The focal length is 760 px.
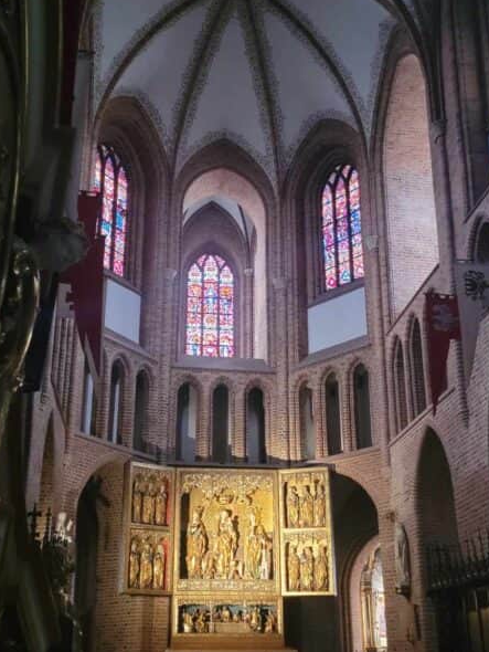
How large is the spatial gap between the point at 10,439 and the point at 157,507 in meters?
16.5

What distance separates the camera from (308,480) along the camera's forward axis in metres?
18.6

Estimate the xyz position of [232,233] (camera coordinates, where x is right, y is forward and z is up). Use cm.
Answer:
(-44, 2689, 319)

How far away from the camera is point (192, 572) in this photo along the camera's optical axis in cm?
1778

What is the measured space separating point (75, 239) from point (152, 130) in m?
20.5

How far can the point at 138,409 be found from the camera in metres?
19.9

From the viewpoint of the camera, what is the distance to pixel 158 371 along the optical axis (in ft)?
66.2

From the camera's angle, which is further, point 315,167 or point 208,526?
point 315,167

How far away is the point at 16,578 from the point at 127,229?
66.2ft

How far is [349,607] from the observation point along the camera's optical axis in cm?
2107

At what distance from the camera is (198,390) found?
2079 centimetres

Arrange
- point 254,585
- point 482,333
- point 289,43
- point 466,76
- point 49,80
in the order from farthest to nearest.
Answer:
point 289,43, point 254,585, point 466,76, point 482,333, point 49,80

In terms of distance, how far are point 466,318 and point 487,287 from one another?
28.0 inches

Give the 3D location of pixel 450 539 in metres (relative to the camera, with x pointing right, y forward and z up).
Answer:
(4.25, 15.58, -4.41)

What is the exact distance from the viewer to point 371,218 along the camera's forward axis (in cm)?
2016

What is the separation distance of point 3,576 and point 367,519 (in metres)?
20.5

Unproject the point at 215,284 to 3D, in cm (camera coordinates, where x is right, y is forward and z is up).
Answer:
(-98, 2591, 138)

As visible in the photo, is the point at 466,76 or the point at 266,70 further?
the point at 266,70

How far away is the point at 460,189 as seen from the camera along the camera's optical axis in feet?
46.7

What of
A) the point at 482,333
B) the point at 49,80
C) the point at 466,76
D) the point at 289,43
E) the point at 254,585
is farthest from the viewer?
the point at 289,43

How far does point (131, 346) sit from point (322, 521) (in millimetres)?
6546

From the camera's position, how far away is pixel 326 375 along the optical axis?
20.3 metres

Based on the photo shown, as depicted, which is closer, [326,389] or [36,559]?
[36,559]
